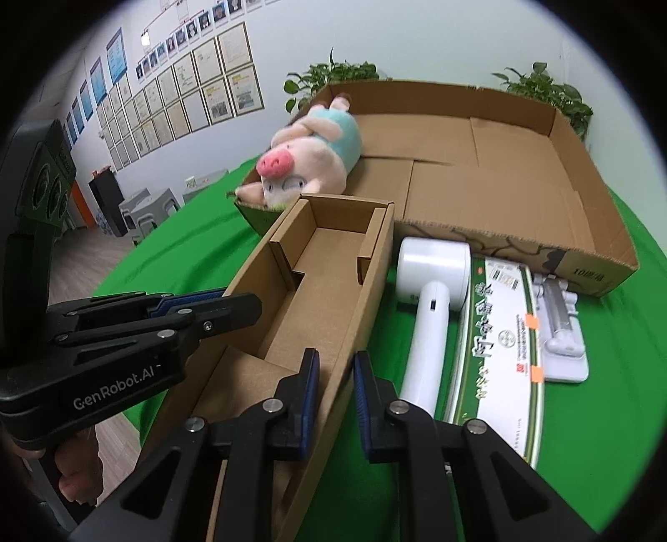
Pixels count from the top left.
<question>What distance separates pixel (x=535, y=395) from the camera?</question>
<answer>Approximately 111 mm.</answer>
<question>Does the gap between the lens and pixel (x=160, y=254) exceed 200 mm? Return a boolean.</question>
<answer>True</answer>
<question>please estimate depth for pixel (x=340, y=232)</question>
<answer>That's 212 mm.</answer>
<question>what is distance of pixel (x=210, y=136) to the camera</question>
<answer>Its depth is about 1532 mm.</answer>
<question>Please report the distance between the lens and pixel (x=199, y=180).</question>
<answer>1530 mm from the camera.</answer>
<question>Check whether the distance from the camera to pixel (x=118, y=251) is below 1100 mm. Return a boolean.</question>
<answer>False</answer>
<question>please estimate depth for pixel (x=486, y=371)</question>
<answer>About 131 mm.</answer>
